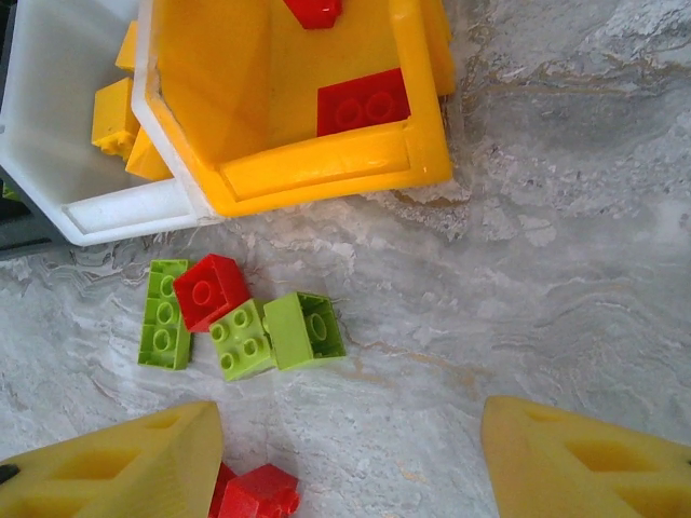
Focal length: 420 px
Looking at the wrist camera feed, what's the up/down separation between the white container located at <65, 162> and the gripper's pointing line (mm)?
Answer: 16 millimetres up
Fingertip proximity: the red lego located at <211, 289> or the orange-yellow container located at <325, 162>?
Options: the red lego | the orange-yellow container
Answer: the orange-yellow container
Along the gripper's pointing direction, how far is the fingertip plane from the white container located at <65, 162>?
Options: 386 millimetres | 191 millimetres
Answer: 191 millimetres
Which side of the fingers is the white container located at <65, 162> on, and how far over?
Options: 175 millimetres right | 175 millimetres left
Answer: 175 millimetres left
